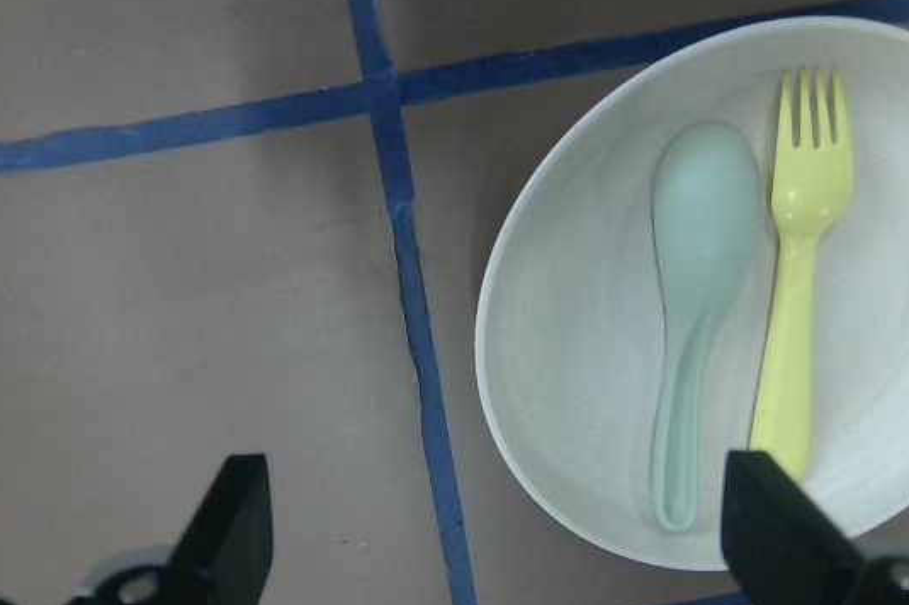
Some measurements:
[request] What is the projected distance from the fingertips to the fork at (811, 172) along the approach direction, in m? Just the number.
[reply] 0.111
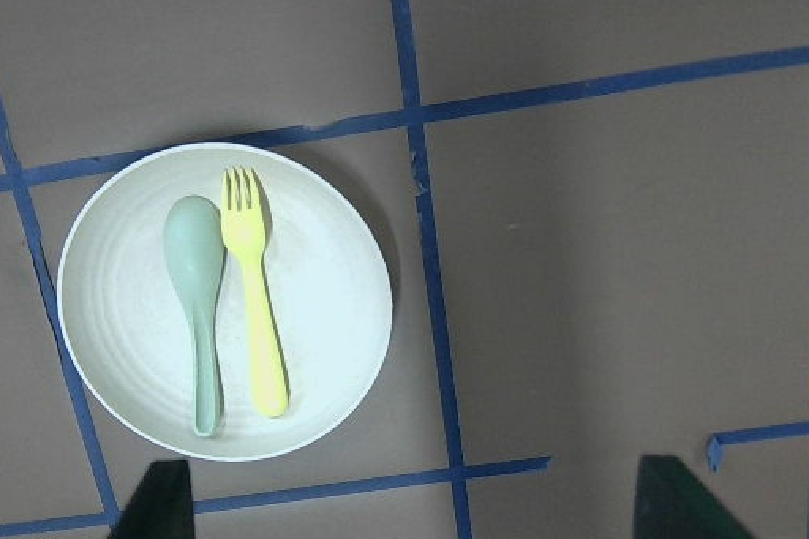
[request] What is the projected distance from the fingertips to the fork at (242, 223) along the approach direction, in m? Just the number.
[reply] 0.280
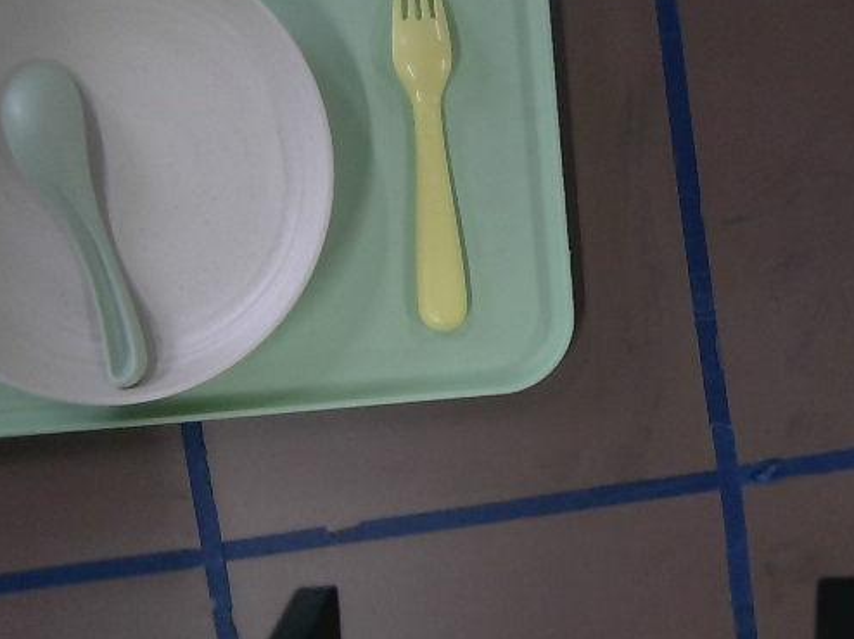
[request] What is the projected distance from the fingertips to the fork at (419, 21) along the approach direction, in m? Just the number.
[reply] 0.208
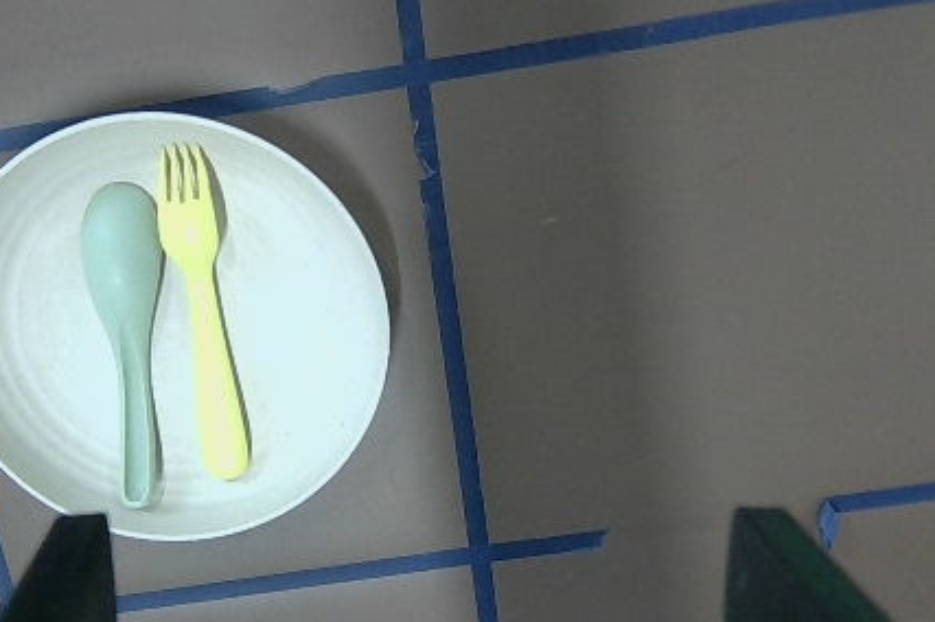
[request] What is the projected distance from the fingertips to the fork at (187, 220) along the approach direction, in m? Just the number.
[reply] 0.289
